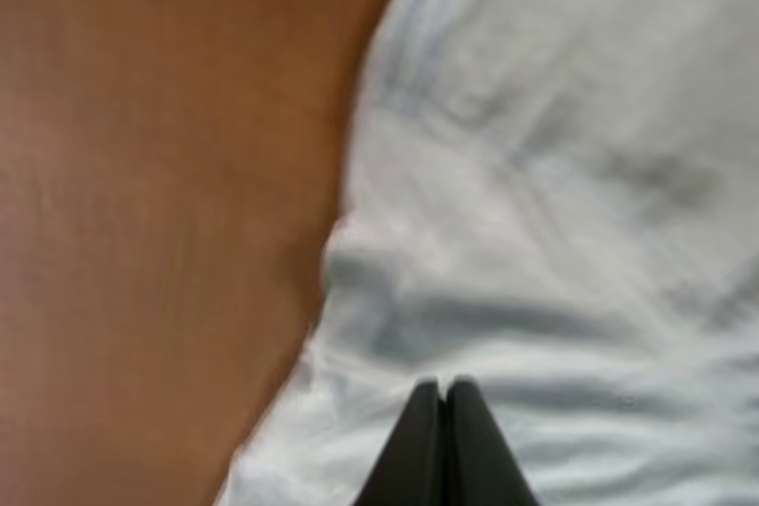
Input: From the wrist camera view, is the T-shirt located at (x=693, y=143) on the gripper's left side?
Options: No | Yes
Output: No
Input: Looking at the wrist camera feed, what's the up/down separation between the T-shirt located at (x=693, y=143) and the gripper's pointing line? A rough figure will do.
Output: 10 mm up.
